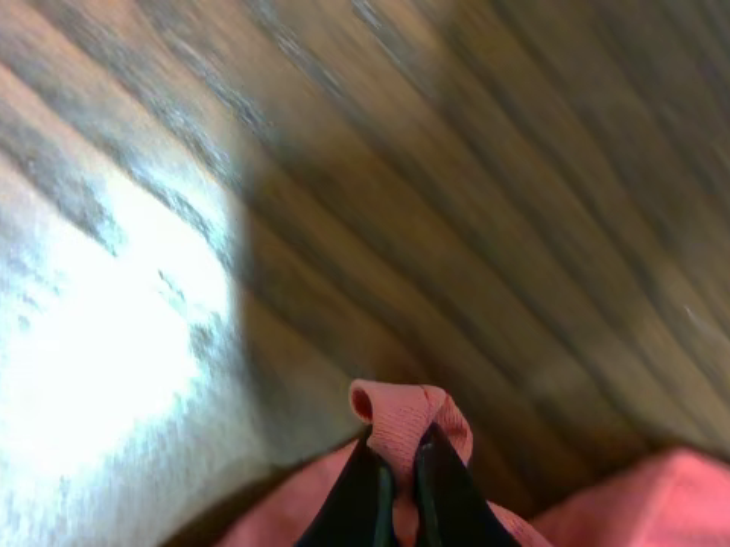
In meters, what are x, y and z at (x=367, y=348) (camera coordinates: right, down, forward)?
(0.001, 0.014, 0.095)

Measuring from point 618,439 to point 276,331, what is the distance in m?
0.080

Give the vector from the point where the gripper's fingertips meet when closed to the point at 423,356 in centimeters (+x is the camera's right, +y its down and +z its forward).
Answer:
(0.5, -1.7, 0.1)

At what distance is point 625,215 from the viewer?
9.0 cm

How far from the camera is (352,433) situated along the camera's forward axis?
101 millimetres

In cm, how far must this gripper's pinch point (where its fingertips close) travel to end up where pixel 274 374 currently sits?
2.8

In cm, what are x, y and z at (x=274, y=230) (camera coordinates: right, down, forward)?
(-1.5, -0.7, 8.6)

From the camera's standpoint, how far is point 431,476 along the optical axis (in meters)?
0.069

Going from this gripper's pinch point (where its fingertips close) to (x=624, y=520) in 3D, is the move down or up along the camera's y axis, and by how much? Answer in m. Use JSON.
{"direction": "down", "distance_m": 0.024}

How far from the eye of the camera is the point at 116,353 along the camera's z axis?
9.2 cm

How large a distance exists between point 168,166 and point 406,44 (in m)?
0.043

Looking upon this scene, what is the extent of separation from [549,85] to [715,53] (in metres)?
0.031

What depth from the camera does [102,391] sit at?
0.094m

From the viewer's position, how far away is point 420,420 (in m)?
0.087

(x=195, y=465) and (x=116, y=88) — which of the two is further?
(x=195, y=465)

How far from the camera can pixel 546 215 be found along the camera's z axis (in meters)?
0.089

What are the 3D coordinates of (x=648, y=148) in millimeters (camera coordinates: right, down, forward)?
(52, -23, 86)

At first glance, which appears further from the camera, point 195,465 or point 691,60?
point 195,465

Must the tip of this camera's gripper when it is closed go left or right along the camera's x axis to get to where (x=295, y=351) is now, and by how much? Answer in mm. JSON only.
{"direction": "left", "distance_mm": 19}

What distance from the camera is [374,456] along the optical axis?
77 mm

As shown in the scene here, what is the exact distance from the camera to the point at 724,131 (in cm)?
8.6

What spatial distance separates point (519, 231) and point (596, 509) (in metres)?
0.070

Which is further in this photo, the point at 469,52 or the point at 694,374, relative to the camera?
the point at 694,374

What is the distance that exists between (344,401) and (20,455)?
0.061 metres

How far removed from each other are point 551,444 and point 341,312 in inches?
2.23
